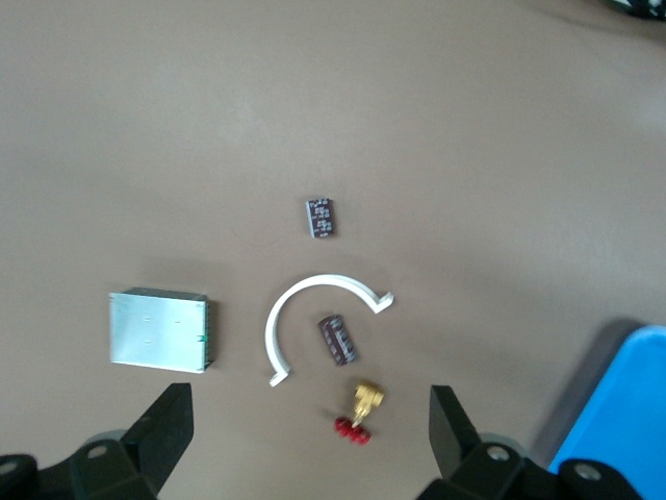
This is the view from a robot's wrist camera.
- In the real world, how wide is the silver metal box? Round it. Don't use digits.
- thirteen centimetres
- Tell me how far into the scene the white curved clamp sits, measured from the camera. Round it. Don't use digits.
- fifty-two centimetres
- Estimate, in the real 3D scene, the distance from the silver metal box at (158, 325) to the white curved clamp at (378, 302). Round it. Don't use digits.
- twenty-nine centimetres
